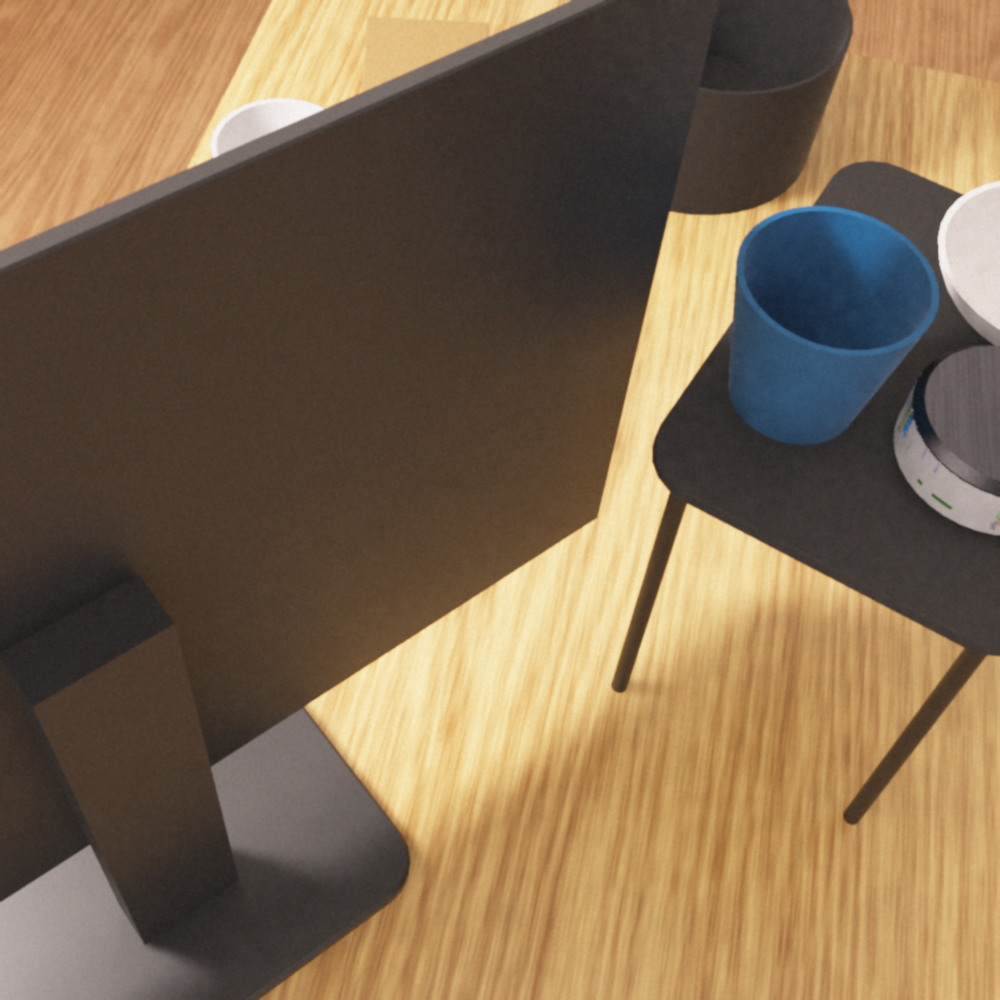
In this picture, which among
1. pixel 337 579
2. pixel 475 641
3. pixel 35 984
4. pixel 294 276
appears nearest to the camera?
pixel 294 276

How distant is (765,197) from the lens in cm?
103.3

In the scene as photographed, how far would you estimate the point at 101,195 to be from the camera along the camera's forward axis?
2274 millimetres

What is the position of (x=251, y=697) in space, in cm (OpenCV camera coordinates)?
(-11.4, 9.1, 62.9)

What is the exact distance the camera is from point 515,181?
0.479 meters

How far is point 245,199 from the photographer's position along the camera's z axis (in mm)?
397

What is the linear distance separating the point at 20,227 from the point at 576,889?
1823 mm

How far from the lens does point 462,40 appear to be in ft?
3.559

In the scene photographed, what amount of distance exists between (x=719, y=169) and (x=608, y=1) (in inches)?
22.30

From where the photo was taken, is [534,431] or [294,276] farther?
[534,431]

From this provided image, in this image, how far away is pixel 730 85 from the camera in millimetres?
1112

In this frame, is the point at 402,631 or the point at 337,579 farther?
the point at 402,631

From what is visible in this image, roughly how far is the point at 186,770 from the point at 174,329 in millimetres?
231

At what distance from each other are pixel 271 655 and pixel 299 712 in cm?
15.9

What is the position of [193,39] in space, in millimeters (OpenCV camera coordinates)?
(-566, -850, 2519)

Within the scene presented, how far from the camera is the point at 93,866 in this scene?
2.313 ft

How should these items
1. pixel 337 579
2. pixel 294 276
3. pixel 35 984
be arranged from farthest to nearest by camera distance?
pixel 35 984 > pixel 337 579 > pixel 294 276

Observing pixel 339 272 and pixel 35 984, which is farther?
pixel 35 984

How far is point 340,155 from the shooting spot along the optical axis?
0.411m

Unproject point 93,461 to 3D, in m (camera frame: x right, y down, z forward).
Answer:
(-0.130, -0.012, 0.436)

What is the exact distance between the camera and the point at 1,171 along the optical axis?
2289 millimetres

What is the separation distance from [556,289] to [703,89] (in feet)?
1.464

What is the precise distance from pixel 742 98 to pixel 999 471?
45.7cm
